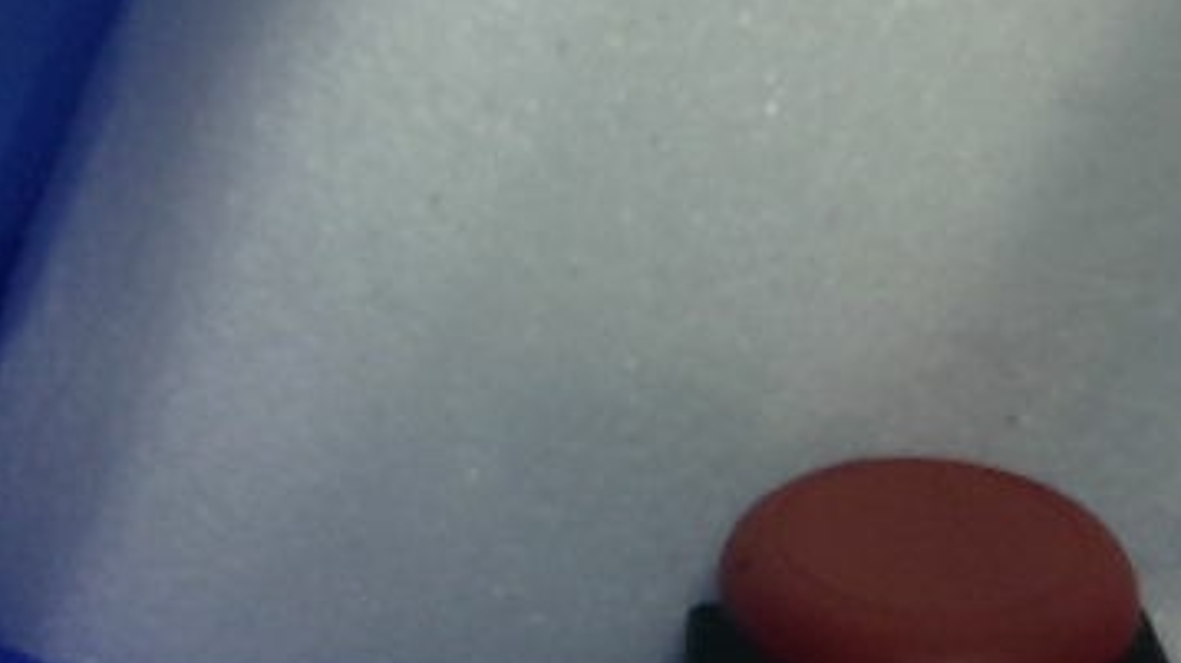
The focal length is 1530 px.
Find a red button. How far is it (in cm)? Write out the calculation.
Location: (938, 595)
Endpoints: (724, 593), (1136, 593)
Size in the image = 1136 − 724 = 412 px
Actual size ≈ 3.9 cm
Depth = focal length × actual size / size in the image = 1530 × 3.9 / 412 = 14.5 cm
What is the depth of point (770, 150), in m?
0.152
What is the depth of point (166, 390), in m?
0.159
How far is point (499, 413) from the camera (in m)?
0.160
